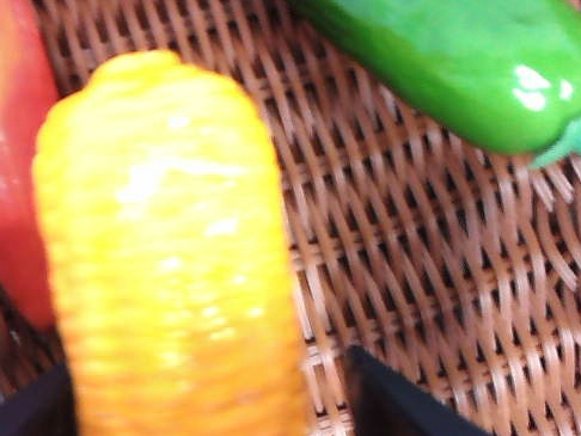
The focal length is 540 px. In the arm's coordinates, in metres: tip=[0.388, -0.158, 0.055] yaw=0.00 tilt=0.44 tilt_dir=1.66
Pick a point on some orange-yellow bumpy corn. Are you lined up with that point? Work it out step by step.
Orange-yellow bumpy corn: at (175, 304)
Spot straight below the gripper: (223, 362)
Gap right in the image ≈ -0.007 m
Gap up in the image ≈ 0.015 m
Image right, in the arm's axes = (cos(yaw), sin(yaw)) = (cos(0.00), sin(0.00)) = (1.000, 0.000)
Image up, in the arm's axes = (-sin(yaw), cos(yaw)) = (0.000, 1.000)
Move = gap right · image right + gap up · image up = -0.007 · (1.000, 0.000) + 0.015 · (0.000, 1.000) = (-0.007, 0.015) m
Goal = tip + move = (0.388, -0.158) + (-0.007, 0.015) = (0.381, -0.143) m
Distance to move = √((-0.007)² + 0.015²) = 0.017 m
Lined up (within 0.02 m)? 0.017 < 0.02, so yes
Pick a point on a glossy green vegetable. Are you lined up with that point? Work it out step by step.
Glossy green vegetable: at (438, 41)
Spot straight below the gripper: (223, 362)
Gap right in the image ≈ 0.045 m
Gap up in the image ≈ 0.067 m
Image right, in the arm's axes = (cos(yaw), sin(yaw)) = (cos(0.00), sin(0.00)) = (1.000, 0.000)
Image up, in the arm's axes = (-sin(yaw), cos(yaw)) = (0.000, 1.000)
Move = gap right · image right + gap up · image up = 0.045 · (1.000, 0.000) + 0.067 · (0.000, 1.000) = (0.045, 0.067) m
Goal = tip + move = (0.388, -0.158) + (0.045, 0.067) = (0.433, -0.091) m
Distance to move = √(0.045² + 0.067²) = 0.081 m
Lined up (within 0.02 m)? 0.081 ≥ 0.02, so no
